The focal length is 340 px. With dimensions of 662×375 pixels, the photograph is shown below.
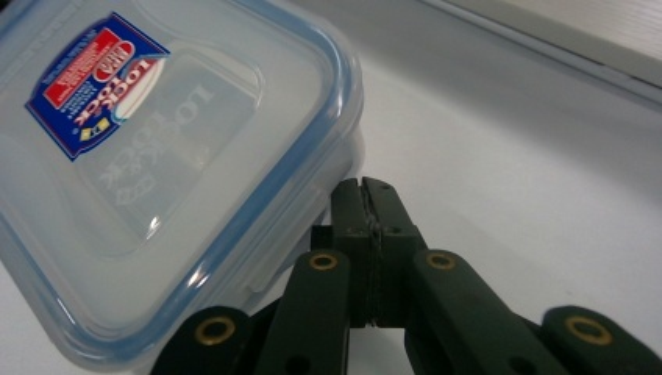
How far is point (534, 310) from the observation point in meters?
0.11

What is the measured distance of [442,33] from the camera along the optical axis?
159mm

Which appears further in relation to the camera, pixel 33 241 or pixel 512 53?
pixel 512 53

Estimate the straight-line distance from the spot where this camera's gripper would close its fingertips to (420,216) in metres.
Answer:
0.03

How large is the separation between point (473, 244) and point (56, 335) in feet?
0.43

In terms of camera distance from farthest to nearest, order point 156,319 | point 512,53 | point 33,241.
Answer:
1. point 512,53
2. point 33,241
3. point 156,319

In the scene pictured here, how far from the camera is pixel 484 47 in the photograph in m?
0.15

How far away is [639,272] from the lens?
0.11 meters

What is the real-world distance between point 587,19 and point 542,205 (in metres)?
0.08

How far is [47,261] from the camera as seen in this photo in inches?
4.66

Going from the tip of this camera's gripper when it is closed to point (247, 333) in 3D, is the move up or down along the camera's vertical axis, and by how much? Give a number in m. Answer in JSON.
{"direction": "down", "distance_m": 0.017}

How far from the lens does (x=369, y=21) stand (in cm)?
16.9

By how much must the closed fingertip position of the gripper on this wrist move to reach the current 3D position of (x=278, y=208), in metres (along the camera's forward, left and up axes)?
(-0.005, 0.025, 0.000)

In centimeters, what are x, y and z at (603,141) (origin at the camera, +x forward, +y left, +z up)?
(12.6, -10.2, 1.7)

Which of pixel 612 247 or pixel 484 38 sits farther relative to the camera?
pixel 484 38

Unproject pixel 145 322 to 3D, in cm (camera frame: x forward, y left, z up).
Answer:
(9.7, 5.3, -3.9)

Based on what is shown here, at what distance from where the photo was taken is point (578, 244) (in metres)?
0.11

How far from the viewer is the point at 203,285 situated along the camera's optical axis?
0.328 ft

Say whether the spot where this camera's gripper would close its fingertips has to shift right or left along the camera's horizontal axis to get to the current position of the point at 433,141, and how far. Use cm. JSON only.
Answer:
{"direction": "right", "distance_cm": 3.2}

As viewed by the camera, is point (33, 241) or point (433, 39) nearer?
point (33, 241)

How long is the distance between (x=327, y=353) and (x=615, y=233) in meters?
0.12

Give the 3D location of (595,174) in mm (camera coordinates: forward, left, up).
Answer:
(121, -96, 5)

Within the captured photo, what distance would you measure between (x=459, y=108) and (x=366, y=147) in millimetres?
45

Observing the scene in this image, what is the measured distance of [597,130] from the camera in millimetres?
128

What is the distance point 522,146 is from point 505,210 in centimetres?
2.8

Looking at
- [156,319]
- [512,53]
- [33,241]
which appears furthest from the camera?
[512,53]

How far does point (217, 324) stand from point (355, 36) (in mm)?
148
